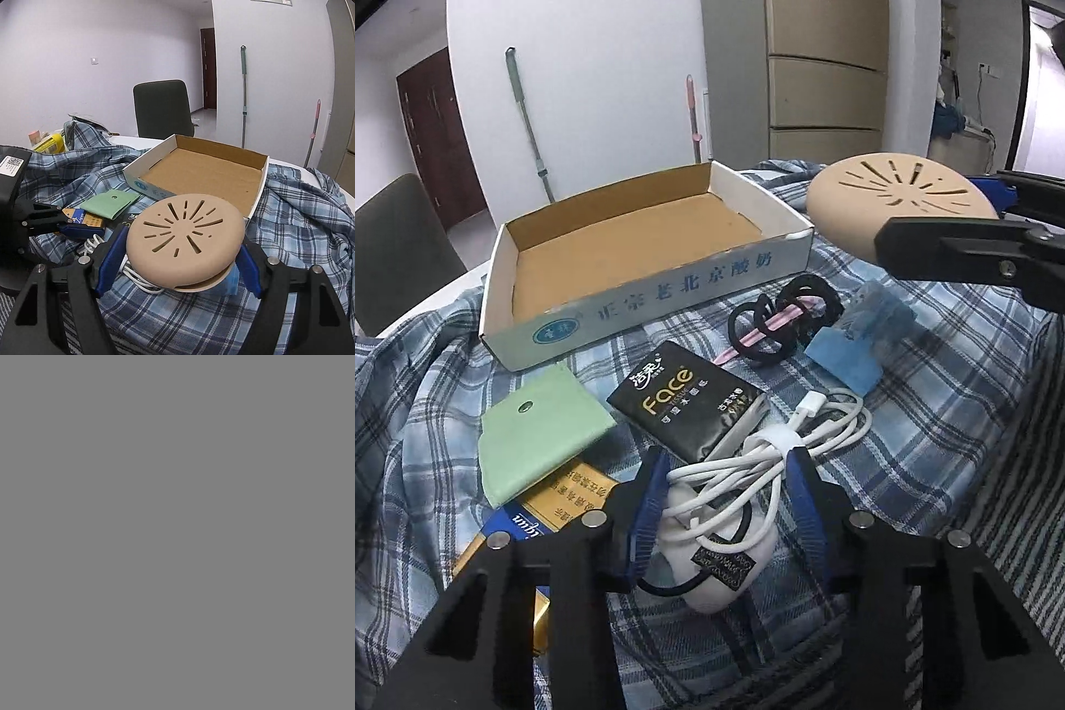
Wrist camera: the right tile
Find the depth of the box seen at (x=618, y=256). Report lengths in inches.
11.2 inches
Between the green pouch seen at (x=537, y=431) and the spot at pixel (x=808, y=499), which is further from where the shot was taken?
The green pouch seen at (x=537, y=431)
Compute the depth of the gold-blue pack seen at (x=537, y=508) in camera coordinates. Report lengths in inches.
4.8 inches
